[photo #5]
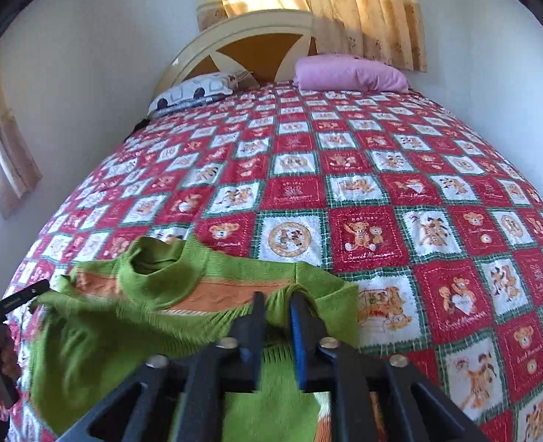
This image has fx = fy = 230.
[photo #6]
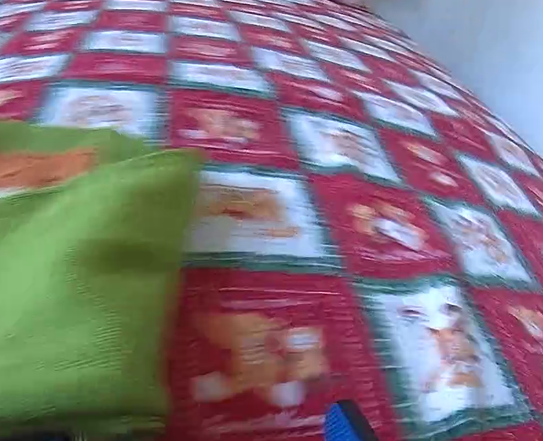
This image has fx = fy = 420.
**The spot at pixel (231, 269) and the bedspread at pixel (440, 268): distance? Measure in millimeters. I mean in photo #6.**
130

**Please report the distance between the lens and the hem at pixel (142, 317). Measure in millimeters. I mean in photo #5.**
168

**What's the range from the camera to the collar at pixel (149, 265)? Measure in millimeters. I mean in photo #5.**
257

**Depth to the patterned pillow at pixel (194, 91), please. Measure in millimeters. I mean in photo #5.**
1067

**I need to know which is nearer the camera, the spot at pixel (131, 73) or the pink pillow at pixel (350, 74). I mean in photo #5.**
pink pillow at pixel (350, 74)

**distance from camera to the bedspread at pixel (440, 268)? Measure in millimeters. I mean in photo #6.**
239

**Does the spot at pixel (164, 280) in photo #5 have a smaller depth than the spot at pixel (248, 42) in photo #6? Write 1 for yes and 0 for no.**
1

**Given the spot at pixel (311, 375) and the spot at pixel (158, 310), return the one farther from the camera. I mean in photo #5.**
spot at pixel (158, 310)

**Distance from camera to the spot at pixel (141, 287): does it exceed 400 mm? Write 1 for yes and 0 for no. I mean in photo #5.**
0

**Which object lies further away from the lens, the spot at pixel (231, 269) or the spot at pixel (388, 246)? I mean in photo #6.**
spot at pixel (388, 246)

